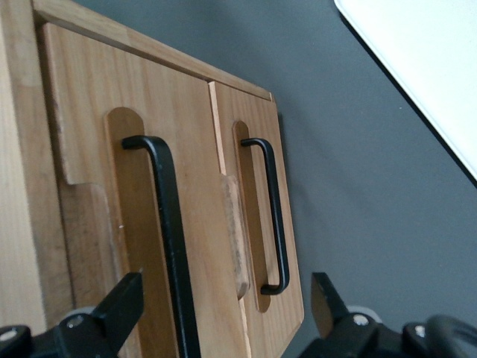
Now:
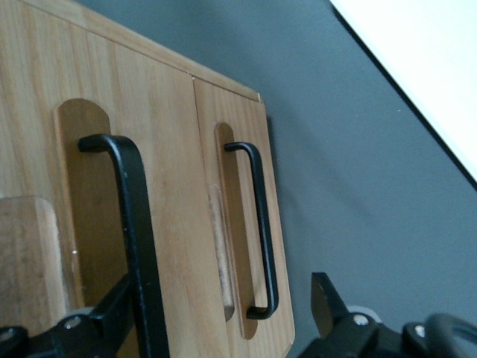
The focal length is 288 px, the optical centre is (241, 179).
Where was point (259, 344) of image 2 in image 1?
[272, 318]
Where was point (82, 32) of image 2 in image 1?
[122, 52]
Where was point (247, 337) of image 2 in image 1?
[261, 310]
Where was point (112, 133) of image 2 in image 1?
[145, 133]
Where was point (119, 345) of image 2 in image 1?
on the gripper
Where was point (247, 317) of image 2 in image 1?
[261, 293]
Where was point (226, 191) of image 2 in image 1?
[239, 182]
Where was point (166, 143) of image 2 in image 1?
[188, 141]
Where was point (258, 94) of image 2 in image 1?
[270, 93]
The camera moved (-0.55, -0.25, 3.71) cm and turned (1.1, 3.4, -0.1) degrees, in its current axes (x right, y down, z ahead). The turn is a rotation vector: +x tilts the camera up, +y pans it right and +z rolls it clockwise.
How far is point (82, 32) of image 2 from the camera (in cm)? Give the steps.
In image 1: (122, 52)
Lens distortion: small
Corrected for the turn = (122, 52) rotated by (-1.1, -3.4, 0.1) degrees = (103, 55)
Disparity in y = 55 − 32 = 23 px
Pixels from centre = 55 − 179 = -124 px
Depth = (focal length × move down − pixels from centre × move ahead) / disparity = (288 × (-0.25) − (-124) × 3.71) / 23 = (-72 − (-460.04)) / 23 = 388.04 / 23 = 16.9 cm
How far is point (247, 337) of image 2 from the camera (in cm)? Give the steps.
In image 1: (261, 310)
Lens distortion: small
Corrected for the turn = (261, 310) rotated by (-1.1, -3.4, 0.1) degrees = (244, 316)
Disparity in y = 316 − 337 = -21 px
Pixels from centre = 316 − 179 = 137 px
Depth = (focal length × move down − pixels from centre × move ahead) / disparity = (288 × (-0.25) − 137 × 3.71) / (-21) = (-72 − 508.27) / (-21) = -580.27 / (-21) = 27.6 cm
